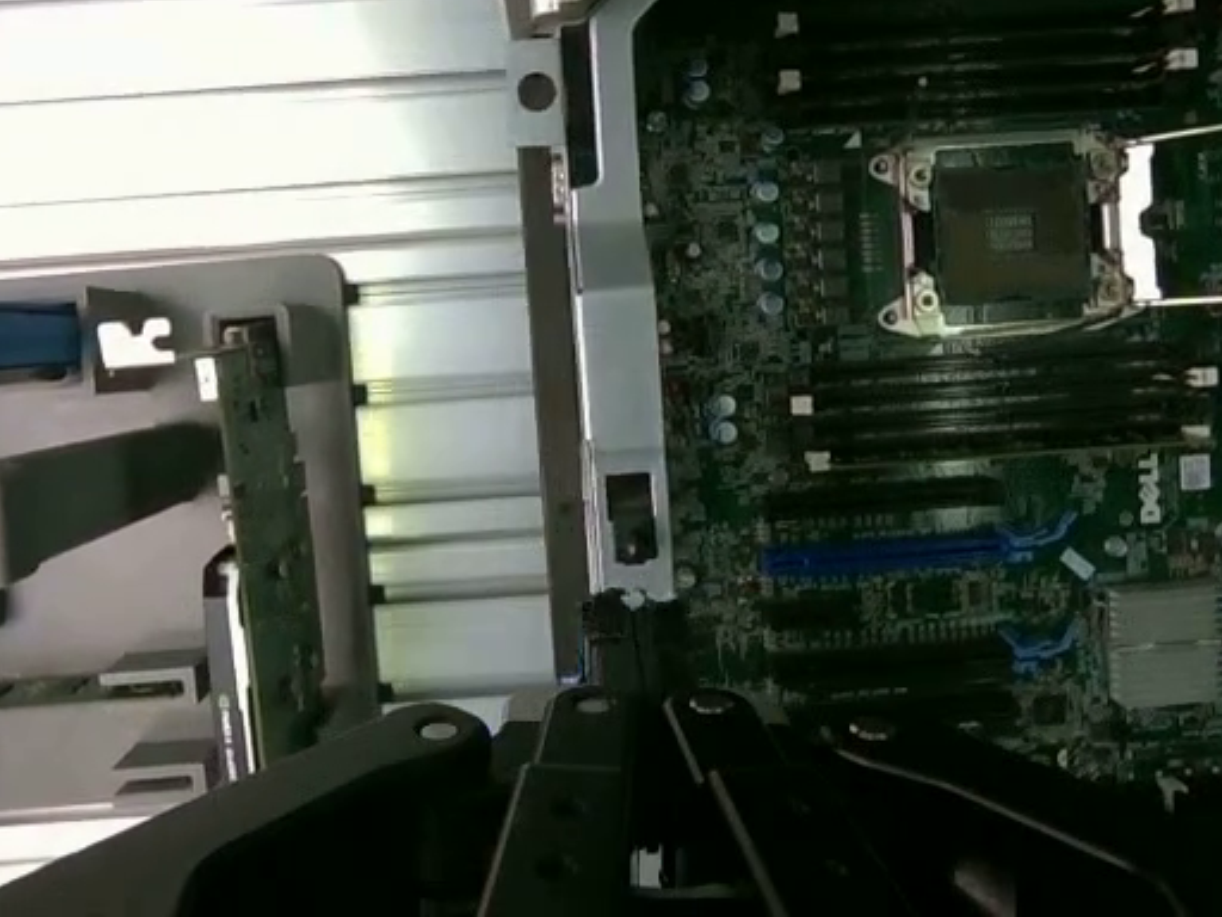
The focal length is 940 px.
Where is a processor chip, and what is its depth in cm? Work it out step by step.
Pixel: (1015, 247)
Edges: (937, 237), (1087, 232)
Apparent span = sqrt((1087 - 937)^2 + (237 - 232)^2) = 150 px
True span: about 5.7 cm
Distance = focal length * true span / apparent span = 940 * 5.7 / 150 = 35.7 cm
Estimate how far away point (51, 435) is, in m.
0.361
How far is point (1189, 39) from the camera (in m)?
0.331
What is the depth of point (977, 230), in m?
0.347
